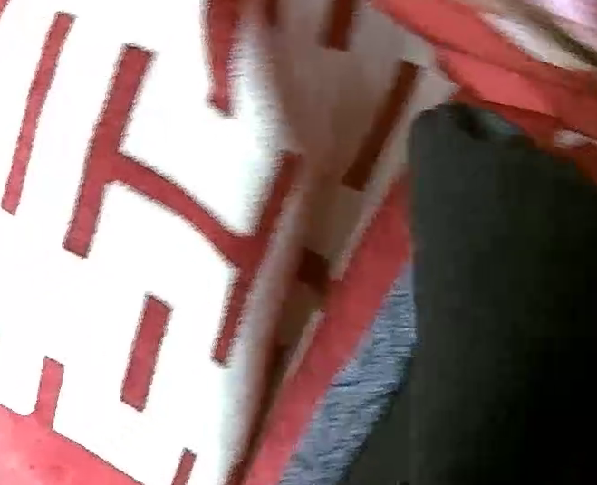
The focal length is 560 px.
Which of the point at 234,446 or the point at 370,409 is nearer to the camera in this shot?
the point at 370,409

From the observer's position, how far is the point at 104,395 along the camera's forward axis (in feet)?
1.079

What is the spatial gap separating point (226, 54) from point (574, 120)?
0.155 meters

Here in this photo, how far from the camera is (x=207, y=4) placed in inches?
9.45

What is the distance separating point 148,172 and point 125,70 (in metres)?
0.055

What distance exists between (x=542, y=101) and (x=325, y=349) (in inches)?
6.66

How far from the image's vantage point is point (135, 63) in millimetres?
260

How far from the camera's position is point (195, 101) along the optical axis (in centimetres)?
26.5

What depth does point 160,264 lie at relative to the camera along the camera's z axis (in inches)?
11.80

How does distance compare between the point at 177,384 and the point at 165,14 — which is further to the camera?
the point at 177,384

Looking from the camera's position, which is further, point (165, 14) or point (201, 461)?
point (201, 461)

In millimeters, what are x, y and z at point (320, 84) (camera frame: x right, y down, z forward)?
(7, -79, 272)

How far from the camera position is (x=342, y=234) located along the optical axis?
1.024 ft

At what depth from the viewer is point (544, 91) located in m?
0.185

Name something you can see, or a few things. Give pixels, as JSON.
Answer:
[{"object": "pants", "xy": [559, 323]}]

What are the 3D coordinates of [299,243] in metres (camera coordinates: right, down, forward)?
(0.000, 0.001, 0.296)

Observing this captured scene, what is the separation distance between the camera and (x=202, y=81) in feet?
0.853

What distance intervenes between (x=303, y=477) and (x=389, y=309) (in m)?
0.082
